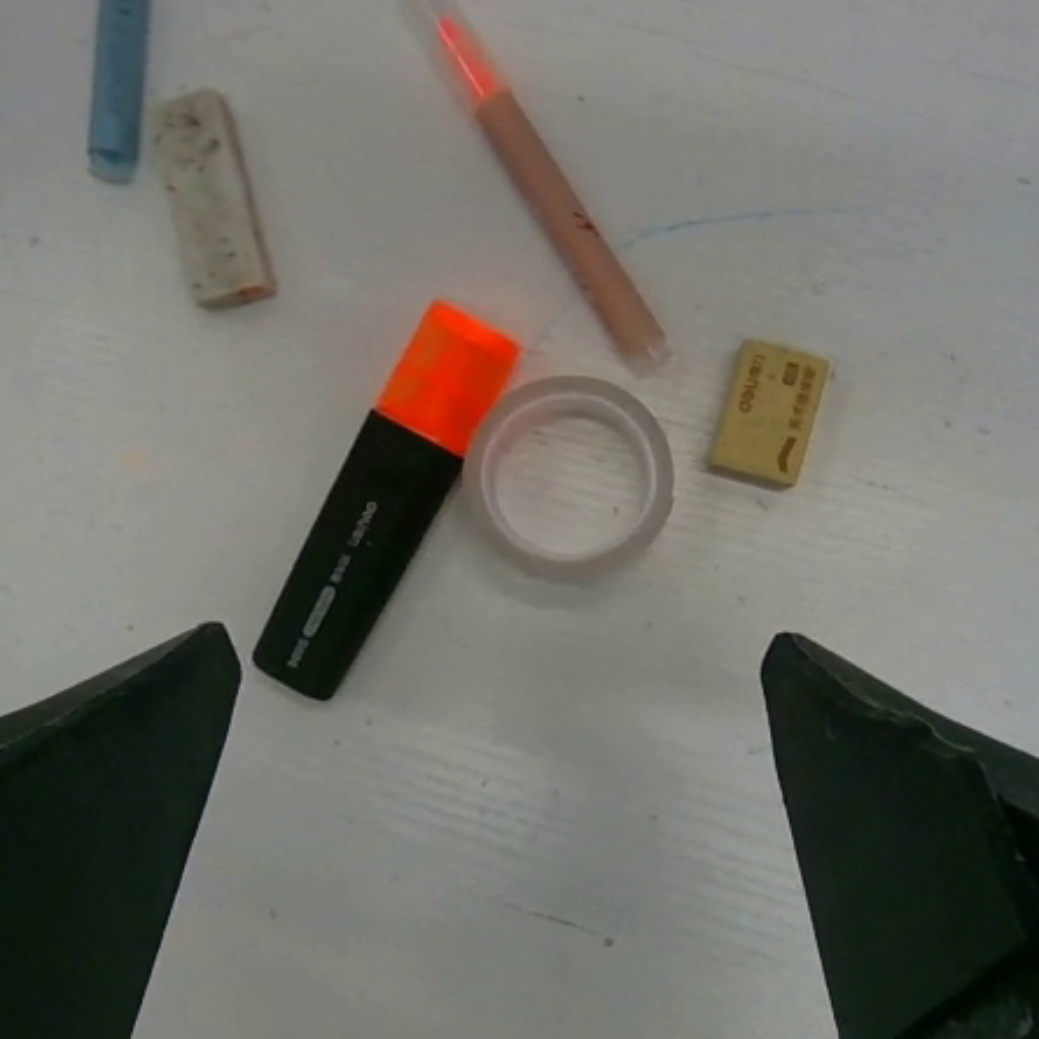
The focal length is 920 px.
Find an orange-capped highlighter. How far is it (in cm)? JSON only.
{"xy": [384, 505], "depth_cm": 22.8}
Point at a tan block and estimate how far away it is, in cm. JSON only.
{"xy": [769, 409], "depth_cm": 22.2}
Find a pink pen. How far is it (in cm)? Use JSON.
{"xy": [540, 187], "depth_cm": 23.2}
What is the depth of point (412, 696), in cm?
24.1
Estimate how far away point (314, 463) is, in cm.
24.4
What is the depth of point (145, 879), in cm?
11.5
